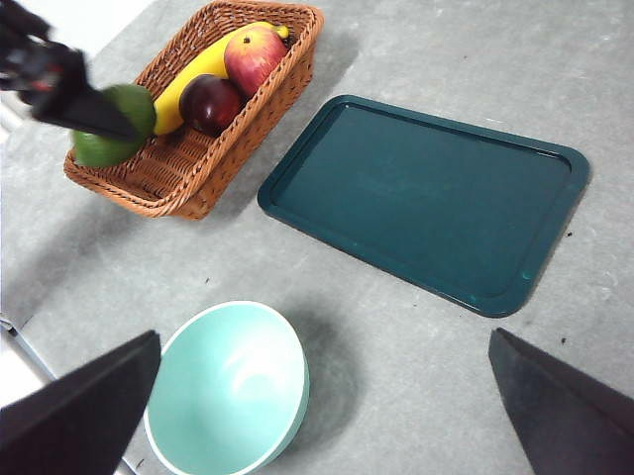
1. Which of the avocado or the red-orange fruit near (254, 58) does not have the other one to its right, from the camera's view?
the red-orange fruit
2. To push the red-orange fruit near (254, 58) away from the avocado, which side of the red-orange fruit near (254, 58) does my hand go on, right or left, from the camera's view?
left
